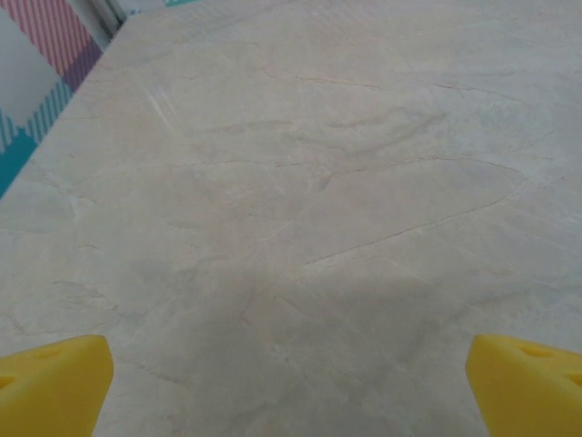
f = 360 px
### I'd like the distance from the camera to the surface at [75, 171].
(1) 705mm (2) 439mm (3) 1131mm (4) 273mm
(4) 273mm

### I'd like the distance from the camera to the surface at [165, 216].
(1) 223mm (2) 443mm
(1) 223mm

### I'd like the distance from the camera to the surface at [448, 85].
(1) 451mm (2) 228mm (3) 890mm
(2) 228mm

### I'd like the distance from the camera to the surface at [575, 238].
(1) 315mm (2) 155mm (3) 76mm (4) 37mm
(2) 155mm

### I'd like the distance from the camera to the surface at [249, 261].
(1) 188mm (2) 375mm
(1) 188mm

